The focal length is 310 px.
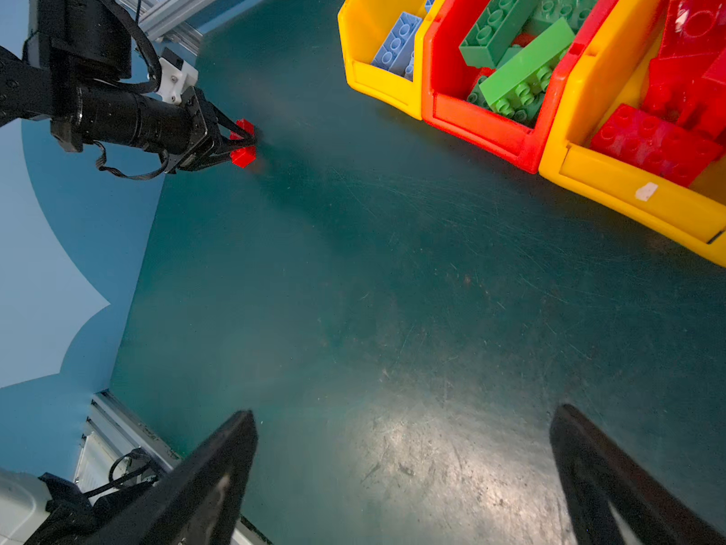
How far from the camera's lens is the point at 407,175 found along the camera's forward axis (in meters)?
0.32

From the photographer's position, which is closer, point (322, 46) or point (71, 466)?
point (322, 46)

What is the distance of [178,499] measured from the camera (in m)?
0.07

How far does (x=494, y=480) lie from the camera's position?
0.758ft

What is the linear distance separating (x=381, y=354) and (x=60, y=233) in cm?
62.1

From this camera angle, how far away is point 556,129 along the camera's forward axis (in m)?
0.19

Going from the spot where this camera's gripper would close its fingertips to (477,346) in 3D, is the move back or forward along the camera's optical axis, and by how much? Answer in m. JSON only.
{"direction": "forward", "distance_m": 0.155}

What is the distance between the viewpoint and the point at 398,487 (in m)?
0.27

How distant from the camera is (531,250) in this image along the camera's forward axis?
23.7cm

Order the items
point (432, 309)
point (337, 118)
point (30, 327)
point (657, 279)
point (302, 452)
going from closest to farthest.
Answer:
1. point (657, 279)
2. point (432, 309)
3. point (302, 452)
4. point (337, 118)
5. point (30, 327)

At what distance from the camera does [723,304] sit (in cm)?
16.9

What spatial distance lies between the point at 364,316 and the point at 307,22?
438mm

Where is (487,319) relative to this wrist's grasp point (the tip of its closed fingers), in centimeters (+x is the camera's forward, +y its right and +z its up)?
(15.3, 9.7, 0.9)

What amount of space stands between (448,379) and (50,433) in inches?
28.98

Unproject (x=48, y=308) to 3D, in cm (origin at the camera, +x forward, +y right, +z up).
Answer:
(57.8, -53.6, -5.6)

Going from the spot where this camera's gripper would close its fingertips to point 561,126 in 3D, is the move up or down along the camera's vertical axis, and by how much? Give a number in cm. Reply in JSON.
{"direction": "up", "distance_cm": 13.5}

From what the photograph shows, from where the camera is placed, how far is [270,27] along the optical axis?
52.3 centimetres

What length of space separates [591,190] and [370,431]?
0.26 meters

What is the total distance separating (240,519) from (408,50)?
1.717ft

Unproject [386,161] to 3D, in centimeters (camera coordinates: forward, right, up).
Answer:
(33.5, 2.7, 11.7)

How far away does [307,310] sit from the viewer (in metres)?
0.37

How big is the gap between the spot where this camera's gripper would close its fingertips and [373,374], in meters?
0.21

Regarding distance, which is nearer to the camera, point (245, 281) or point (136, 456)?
point (245, 281)

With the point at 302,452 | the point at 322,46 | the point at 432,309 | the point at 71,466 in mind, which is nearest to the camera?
the point at 432,309

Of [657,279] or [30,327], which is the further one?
[30,327]

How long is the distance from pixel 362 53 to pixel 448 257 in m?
0.23

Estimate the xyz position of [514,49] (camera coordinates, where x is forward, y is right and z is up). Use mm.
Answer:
(230, 124, 170)
